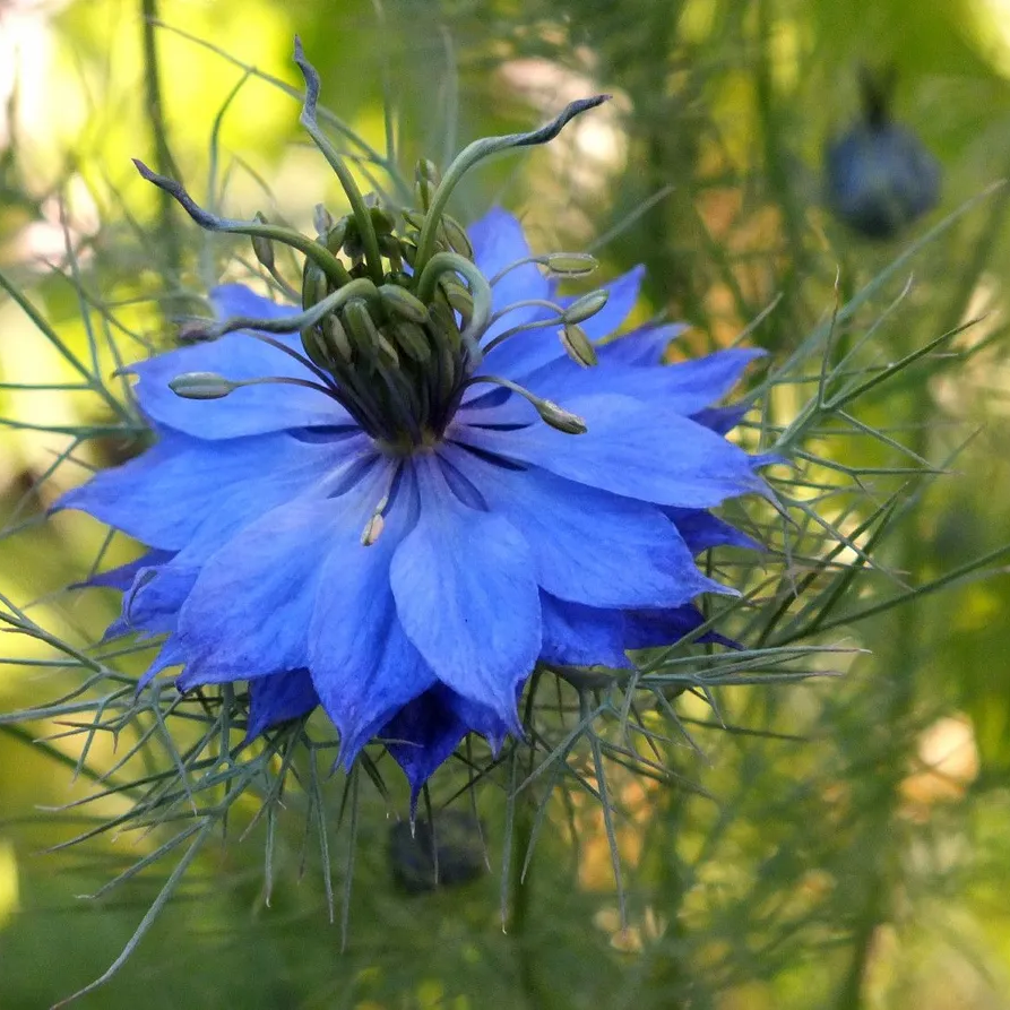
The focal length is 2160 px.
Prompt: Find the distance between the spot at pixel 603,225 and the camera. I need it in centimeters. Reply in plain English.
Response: 19.7 centimeters or so.

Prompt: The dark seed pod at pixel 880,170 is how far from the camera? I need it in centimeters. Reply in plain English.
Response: 18.2 centimeters from the camera.

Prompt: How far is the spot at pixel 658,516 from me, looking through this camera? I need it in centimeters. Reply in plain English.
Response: It's 12.8 centimeters away.

